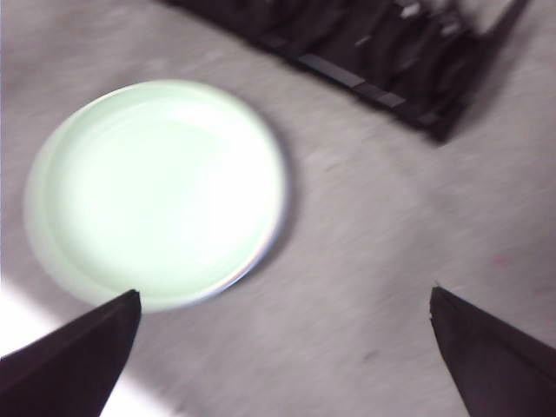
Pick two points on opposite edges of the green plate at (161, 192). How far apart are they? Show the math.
True span ~ 21.2 cm
Edges: (105, 94), (207, 299)
Span in the image = sqrt((207 - 105)**2 + (299 - 94)**2) = 229 px
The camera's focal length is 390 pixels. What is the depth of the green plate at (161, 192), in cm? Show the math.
Depth = focal length * true span / span in the image = 390 * 21.2 / 229 = 36.1 cm
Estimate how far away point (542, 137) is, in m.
0.35
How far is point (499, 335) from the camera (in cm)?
8.9
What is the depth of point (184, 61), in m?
0.41
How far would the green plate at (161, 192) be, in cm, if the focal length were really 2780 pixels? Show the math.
Depth = focal length * true span / span in the image = 2780 * 21.2 / 229 = 257.4 cm
